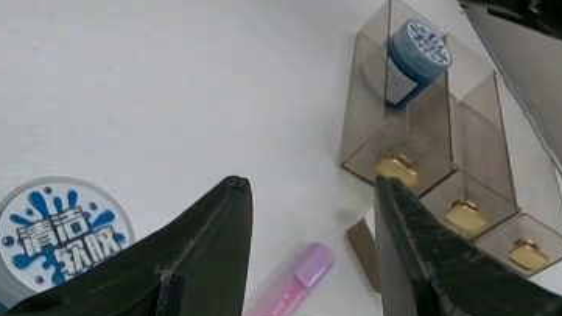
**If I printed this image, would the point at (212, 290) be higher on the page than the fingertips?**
no

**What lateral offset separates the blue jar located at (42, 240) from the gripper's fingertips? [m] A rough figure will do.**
0.12m to the left

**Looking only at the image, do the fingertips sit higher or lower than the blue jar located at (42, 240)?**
higher

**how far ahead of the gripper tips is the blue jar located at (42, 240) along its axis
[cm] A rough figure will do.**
around 4cm

